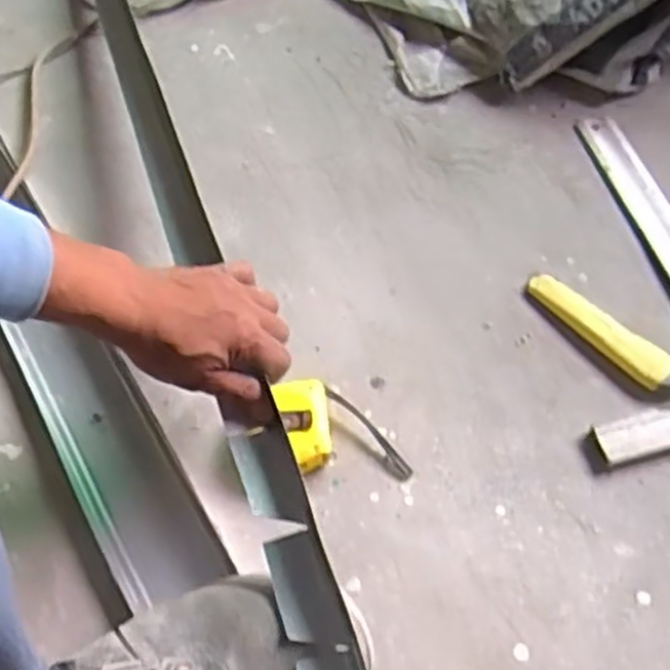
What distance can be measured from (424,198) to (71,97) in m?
0.43

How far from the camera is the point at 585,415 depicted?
0.64 meters

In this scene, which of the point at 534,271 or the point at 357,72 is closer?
the point at 534,271

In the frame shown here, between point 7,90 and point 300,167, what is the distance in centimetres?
34.8

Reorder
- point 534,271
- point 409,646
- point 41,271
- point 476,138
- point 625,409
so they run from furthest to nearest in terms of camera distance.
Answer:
point 476,138 → point 534,271 → point 625,409 → point 409,646 → point 41,271

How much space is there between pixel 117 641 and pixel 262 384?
193mm

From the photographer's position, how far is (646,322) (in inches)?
27.27

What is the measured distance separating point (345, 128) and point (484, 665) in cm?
52.8

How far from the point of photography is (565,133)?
80.1 cm

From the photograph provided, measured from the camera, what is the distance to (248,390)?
22.20 inches

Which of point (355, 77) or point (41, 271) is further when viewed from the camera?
point (355, 77)

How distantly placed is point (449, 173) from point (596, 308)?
0.21 m

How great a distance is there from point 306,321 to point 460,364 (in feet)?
0.46

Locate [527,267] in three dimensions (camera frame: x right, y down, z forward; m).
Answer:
(0.177, -0.062, 0.722)

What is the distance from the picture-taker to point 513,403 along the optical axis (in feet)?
2.14

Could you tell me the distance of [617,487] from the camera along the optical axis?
61.4cm

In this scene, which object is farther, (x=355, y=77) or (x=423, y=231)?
(x=355, y=77)

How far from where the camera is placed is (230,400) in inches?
22.39

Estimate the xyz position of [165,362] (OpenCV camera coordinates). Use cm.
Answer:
(-11.5, 1.9, 53.8)

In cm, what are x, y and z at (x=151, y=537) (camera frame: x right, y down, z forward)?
(-14.6, 16.0, 62.9)

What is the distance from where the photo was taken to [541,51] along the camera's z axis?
2.663 ft

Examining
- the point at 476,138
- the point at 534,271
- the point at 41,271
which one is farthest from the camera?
the point at 476,138

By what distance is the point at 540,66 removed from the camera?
32.25 inches
